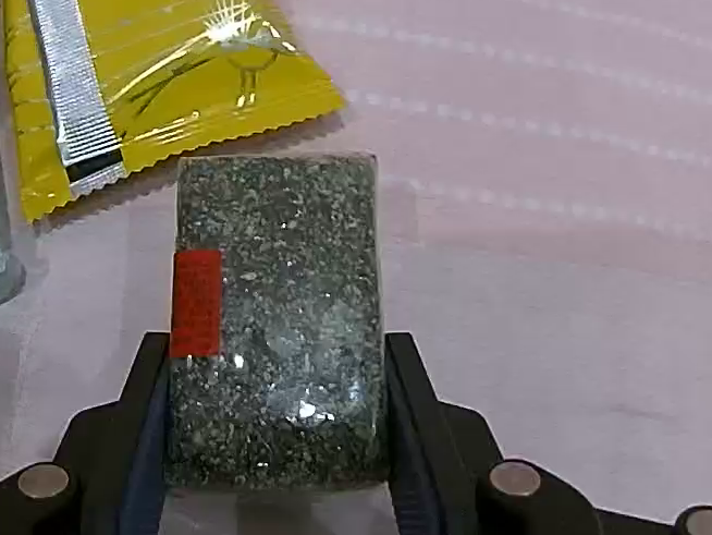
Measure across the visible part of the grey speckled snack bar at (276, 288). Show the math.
Actual size ≈ 5.6 cm
Endpoints: (276, 157), (276, 487)
Apparent size = 487 - 157 = 330 px
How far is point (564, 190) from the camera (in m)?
0.14
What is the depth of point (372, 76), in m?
0.16
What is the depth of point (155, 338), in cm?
10.9
